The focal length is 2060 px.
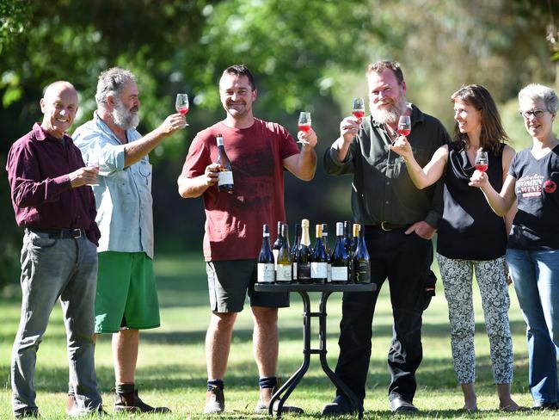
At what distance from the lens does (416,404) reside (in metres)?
17.1

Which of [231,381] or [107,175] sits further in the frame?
[231,381]

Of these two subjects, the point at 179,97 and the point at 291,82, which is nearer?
the point at 179,97

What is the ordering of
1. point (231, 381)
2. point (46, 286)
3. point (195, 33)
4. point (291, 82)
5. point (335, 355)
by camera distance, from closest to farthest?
1. point (46, 286)
2. point (231, 381)
3. point (335, 355)
4. point (195, 33)
5. point (291, 82)

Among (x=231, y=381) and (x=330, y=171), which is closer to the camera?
(x=330, y=171)

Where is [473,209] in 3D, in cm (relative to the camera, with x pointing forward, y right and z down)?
(1592, 150, 0)

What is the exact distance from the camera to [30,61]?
34883 millimetres

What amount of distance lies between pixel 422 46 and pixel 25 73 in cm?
2214

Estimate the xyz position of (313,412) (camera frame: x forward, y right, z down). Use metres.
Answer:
(15.77, 0.26, 1.55)

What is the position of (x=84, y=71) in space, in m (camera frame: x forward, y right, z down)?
(39.94, -3.78, -2.70)

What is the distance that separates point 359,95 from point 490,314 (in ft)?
138

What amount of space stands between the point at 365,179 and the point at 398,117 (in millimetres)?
556

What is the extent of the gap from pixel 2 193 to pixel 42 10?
48.4 feet

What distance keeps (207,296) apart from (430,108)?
13.0m

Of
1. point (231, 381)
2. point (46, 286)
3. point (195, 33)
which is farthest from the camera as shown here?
point (195, 33)

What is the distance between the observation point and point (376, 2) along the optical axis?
58.5m

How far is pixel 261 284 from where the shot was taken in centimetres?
1441

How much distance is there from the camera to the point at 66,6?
3365cm

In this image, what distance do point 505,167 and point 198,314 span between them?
23843 mm

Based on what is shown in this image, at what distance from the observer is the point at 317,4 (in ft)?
180

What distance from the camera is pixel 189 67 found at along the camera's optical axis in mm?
50325

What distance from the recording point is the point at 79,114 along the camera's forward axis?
37.3m

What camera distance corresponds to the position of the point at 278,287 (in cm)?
1433
